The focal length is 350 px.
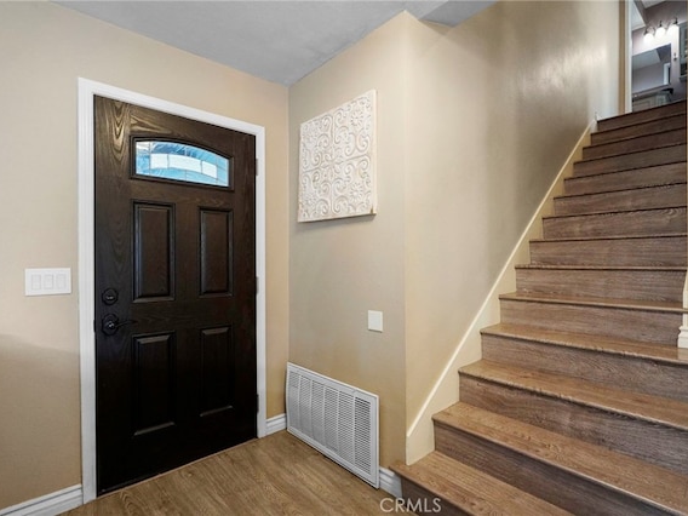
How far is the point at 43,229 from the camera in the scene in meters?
1.64

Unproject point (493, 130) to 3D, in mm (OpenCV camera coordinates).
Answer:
(976, -837, 2349)

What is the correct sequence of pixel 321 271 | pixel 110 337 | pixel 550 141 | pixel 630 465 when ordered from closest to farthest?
pixel 630 465 < pixel 110 337 < pixel 321 271 < pixel 550 141

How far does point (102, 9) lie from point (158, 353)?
1.81 metres

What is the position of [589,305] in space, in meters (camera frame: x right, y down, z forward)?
(1.37, 0.27, 2.03)

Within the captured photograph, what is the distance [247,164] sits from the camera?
2.34 m

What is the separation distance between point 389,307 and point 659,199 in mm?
2173

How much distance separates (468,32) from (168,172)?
1.96m

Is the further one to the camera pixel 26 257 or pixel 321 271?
pixel 321 271

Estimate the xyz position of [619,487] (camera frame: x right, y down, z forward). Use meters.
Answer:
(1.00, 0.83, 1.32)

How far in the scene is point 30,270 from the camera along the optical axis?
1603mm

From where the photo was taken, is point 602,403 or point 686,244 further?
point 686,244

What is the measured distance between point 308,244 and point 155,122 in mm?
1147

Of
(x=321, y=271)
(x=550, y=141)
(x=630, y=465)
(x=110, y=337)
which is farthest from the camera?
(x=550, y=141)

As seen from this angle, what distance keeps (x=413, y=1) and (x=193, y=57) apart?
4.32 ft

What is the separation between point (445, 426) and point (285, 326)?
1.24 metres

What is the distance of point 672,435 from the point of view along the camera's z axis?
1399 millimetres

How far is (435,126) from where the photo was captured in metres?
1.95

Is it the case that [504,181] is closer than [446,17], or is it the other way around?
[446,17]

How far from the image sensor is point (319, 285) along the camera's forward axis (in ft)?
7.61

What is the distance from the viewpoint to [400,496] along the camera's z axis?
69.6 inches

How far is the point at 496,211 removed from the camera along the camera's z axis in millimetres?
2392

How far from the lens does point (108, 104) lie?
1819mm
